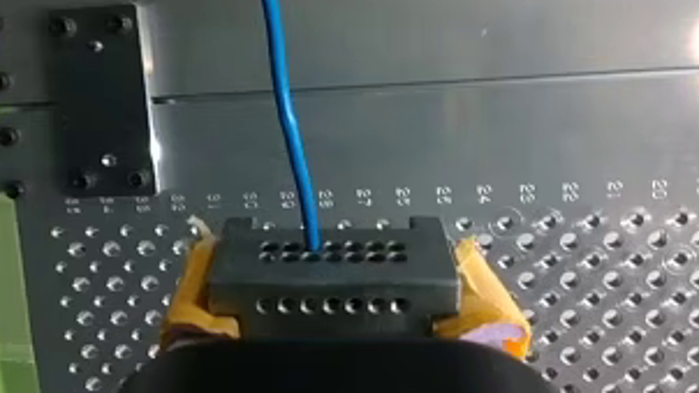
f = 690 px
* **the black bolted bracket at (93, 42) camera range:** 357 millimetres
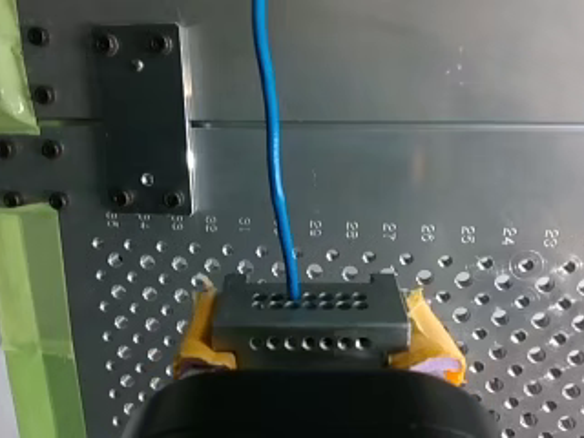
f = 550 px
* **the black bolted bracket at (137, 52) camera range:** 287 millimetres
